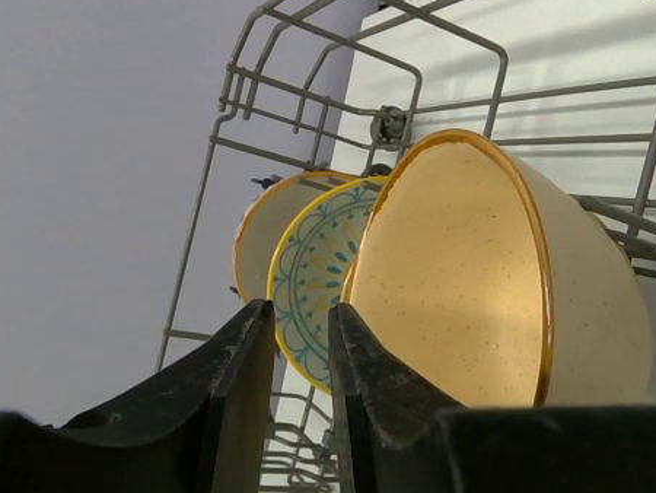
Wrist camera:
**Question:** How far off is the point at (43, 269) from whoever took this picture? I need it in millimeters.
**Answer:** 524

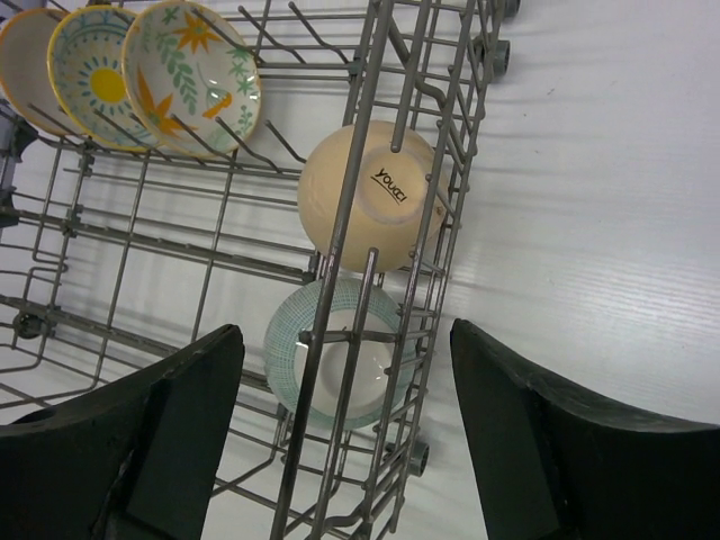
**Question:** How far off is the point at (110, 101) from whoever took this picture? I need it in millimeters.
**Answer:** 412

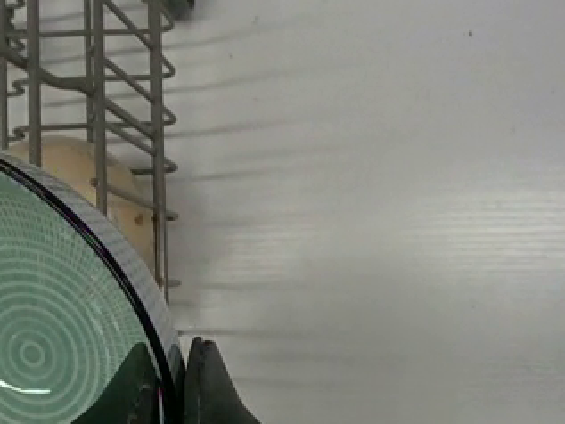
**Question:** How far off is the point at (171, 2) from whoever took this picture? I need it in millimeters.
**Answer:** 438

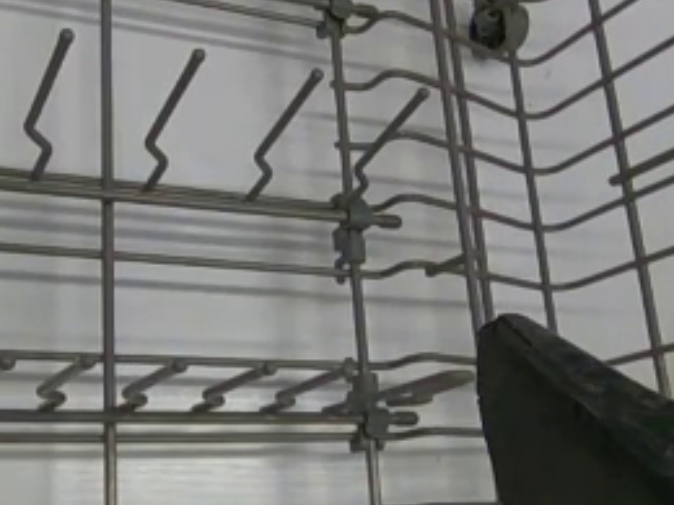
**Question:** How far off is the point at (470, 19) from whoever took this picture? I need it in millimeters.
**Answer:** 532

